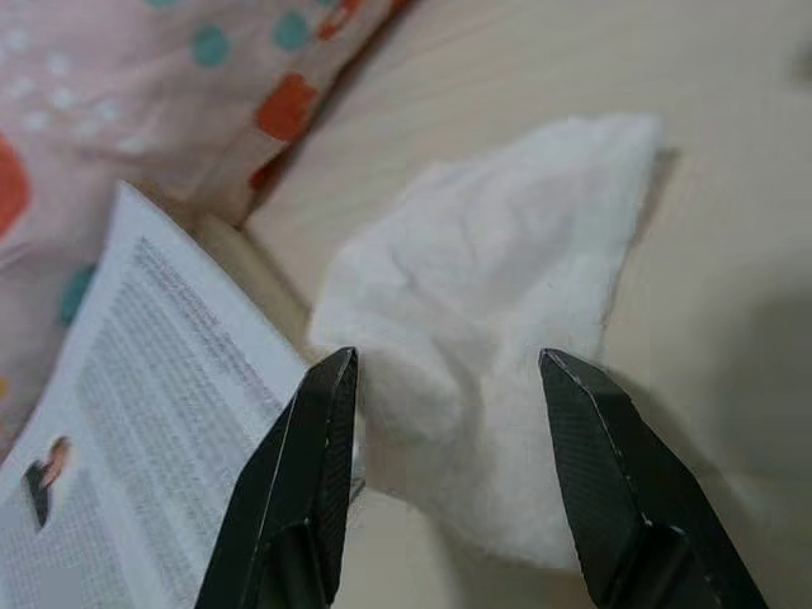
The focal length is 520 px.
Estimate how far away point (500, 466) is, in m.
0.106
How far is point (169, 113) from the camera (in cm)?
19.2
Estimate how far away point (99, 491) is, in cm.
18.3
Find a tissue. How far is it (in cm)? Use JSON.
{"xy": [495, 344], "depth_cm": 11.8}
